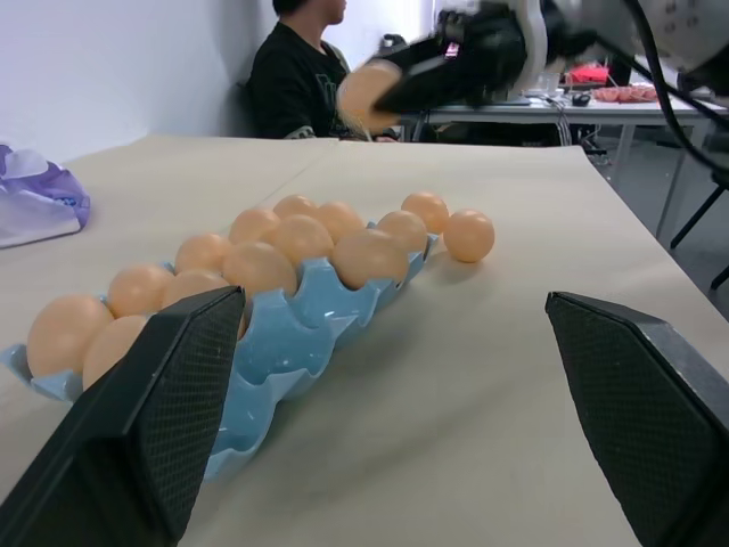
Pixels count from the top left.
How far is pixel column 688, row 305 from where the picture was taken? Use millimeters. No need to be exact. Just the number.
304
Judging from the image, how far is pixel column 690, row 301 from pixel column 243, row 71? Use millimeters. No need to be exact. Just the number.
1093
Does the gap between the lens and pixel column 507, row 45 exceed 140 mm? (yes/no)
yes
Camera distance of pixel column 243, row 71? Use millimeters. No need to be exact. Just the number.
1104
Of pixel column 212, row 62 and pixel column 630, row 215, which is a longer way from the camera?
pixel column 212, row 62
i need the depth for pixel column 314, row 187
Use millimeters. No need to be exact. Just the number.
567
